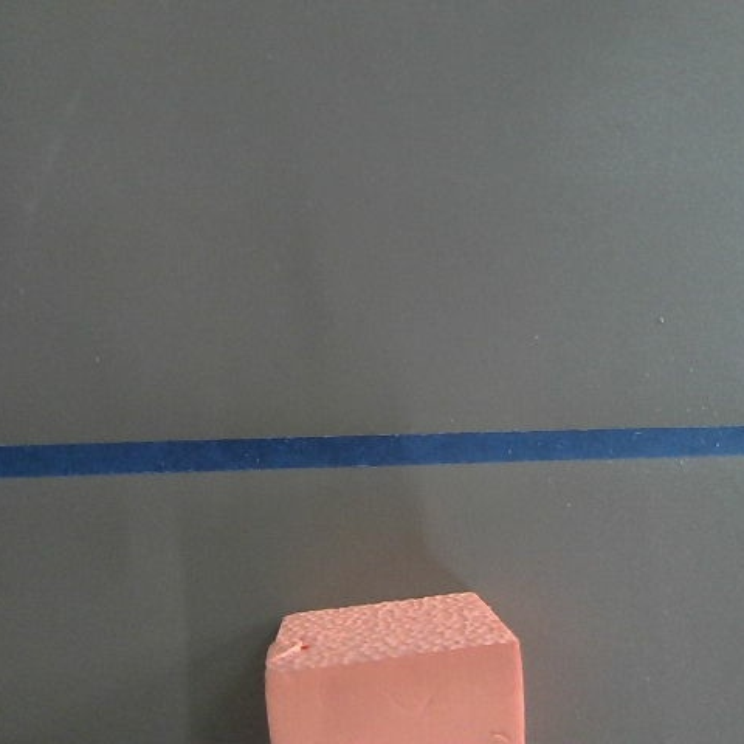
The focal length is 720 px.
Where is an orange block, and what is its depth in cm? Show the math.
Location: (411, 670)
Edges: (267, 668), (521, 668)
Apparent size = 521 - 267 = 254 px
True size: about 5.9 cm
Depth = focal length * true size / apparent size = 720 * 5.9 / 254 = 16.7 cm
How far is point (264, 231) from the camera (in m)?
0.23
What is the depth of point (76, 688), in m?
0.21
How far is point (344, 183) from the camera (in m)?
0.24
